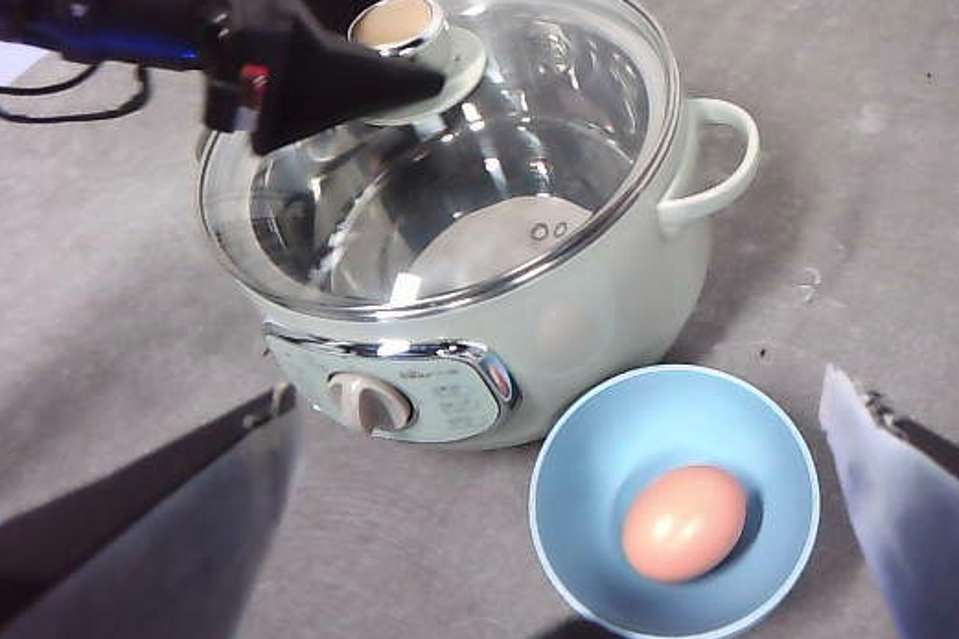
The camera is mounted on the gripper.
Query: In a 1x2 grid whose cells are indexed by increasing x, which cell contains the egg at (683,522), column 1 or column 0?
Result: column 1
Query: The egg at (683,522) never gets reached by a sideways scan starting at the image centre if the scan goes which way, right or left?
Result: left
